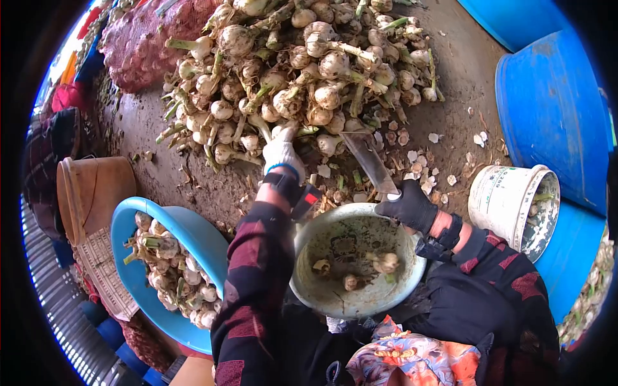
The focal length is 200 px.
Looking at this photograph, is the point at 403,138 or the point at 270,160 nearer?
the point at 270,160

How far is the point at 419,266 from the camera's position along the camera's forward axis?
0.415m

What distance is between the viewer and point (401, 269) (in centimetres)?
48.6

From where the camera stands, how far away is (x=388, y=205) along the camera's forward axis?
0.299 m

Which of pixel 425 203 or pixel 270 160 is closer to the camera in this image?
pixel 425 203

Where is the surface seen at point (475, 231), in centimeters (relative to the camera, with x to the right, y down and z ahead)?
(24.8, 5.8, 24.4)

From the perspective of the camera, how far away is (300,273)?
0.458 meters

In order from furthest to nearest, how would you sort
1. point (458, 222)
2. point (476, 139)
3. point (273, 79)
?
point (476, 139)
point (273, 79)
point (458, 222)

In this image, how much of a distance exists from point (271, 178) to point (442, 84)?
1.741 feet

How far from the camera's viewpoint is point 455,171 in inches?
18.38

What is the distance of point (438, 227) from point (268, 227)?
0.850 ft

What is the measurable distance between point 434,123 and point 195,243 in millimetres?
644

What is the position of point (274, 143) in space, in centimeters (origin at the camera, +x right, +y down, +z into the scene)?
(-9.0, -9.9, 36.1)

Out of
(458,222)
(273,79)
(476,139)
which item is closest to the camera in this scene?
(458,222)

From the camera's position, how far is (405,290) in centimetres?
44.0

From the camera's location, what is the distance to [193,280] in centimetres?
38.0

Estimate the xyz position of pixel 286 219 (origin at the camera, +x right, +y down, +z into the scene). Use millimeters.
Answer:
(-59, 40, 320)

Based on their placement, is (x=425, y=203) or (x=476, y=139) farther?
(x=476, y=139)

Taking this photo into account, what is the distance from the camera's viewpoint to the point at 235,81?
1.095ft

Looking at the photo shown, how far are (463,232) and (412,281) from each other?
0.242 meters

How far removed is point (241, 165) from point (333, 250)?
13.26 inches

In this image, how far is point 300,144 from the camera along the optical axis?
1.328ft

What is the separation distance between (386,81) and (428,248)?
0.317 m
